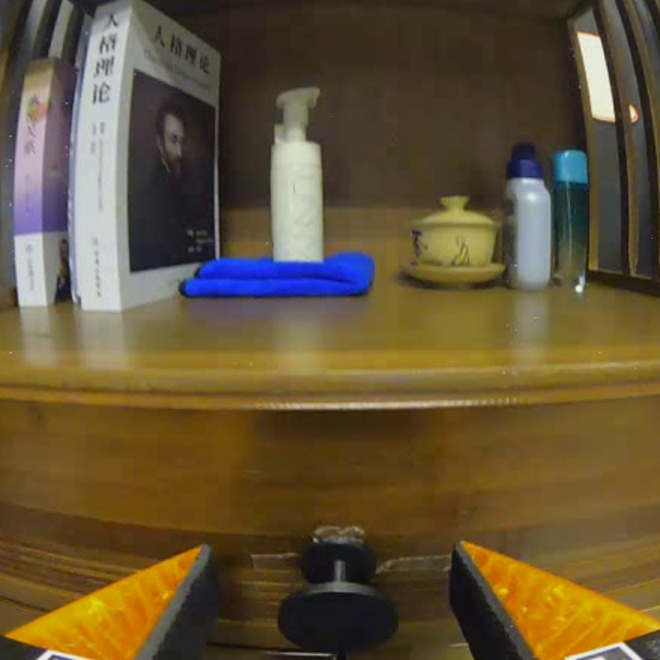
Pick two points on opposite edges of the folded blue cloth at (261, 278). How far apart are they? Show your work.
True span ≈ 13.4 cm
Endpoints: (182, 283), (372, 272)
Span in pixels = √((372 - 182)² + (283 - 272)²) = 190 px
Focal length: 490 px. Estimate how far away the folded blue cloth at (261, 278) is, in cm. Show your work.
Depth = focal length × true span / span in pixels = 490 × 13.4 / 190 = 34.6 cm
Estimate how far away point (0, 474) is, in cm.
15.7
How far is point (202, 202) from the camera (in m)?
0.385
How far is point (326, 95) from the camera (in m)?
0.434
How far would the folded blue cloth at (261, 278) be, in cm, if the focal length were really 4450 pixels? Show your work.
Depth = focal length × true span / span in pixels = 4450 × 13.4 / 190 = 313.8 cm
